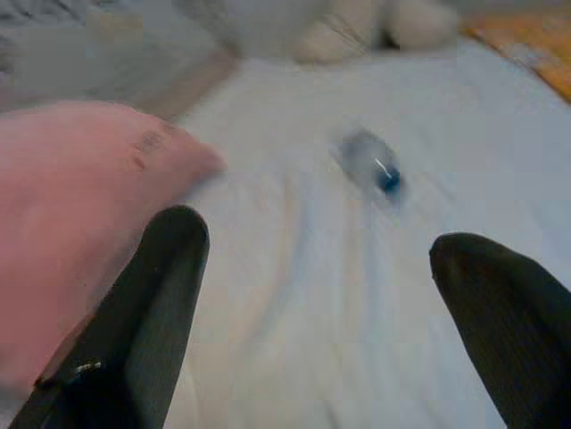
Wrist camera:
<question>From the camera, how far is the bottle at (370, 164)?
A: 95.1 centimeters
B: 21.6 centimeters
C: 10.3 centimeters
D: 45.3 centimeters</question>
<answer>D: 45.3 centimeters</answer>
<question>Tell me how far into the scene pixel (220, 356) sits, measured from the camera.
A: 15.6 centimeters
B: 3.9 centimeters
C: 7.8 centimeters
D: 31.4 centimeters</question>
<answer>D: 31.4 centimeters</answer>
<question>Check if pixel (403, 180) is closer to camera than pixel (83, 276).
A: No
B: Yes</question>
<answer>A: No</answer>
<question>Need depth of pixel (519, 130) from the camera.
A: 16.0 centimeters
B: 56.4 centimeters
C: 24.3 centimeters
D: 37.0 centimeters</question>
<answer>B: 56.4 centimeters</answer>
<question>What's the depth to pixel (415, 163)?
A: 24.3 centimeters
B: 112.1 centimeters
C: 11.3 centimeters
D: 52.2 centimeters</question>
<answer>D: 52.2 centimeters</answer>
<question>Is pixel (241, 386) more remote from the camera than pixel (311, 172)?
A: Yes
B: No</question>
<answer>B: No</answer>
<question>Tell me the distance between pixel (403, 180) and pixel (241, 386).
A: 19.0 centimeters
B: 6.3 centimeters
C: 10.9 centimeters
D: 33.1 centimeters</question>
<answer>D: 33.1 centimeters</answer>
